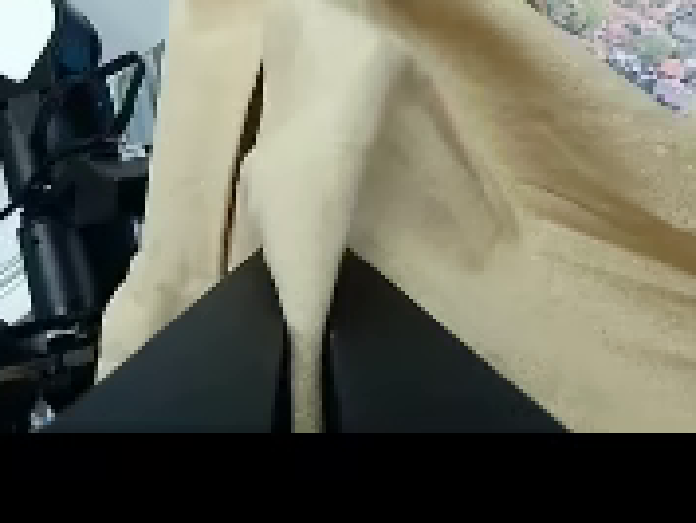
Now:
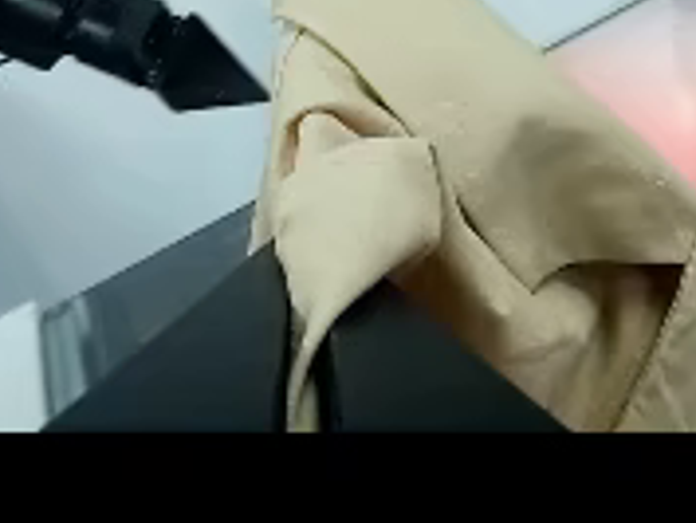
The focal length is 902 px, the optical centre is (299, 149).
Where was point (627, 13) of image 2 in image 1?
out of view
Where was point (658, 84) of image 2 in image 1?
out of view
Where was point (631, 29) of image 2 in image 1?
out of view
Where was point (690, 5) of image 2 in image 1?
out of view
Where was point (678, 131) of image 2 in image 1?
out of view
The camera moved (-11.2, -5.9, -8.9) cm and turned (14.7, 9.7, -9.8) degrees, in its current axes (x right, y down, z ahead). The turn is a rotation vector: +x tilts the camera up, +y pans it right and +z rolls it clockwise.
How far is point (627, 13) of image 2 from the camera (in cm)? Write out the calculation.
Same point in image 1: out of view, so can't triangulate
Estimated depth ≈ 132.4 cm
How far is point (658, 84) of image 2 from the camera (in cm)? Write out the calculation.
Same point in image 1: out of view, so can't triangulate
Estimated depth ≈ 109.2 cm
